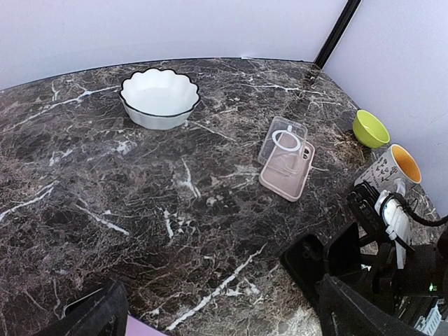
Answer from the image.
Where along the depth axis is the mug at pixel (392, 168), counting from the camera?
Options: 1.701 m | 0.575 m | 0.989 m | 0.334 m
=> 0.334 m
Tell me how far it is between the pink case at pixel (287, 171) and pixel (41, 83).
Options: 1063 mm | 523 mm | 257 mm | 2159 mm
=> 523 mm
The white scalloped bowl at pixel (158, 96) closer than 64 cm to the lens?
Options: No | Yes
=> Yes
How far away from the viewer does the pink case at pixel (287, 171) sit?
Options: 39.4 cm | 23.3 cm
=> 39.4 cm
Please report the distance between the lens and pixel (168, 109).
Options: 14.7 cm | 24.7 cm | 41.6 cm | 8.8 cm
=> 41.6 cm
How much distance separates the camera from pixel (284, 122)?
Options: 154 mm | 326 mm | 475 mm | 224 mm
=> 475 mm
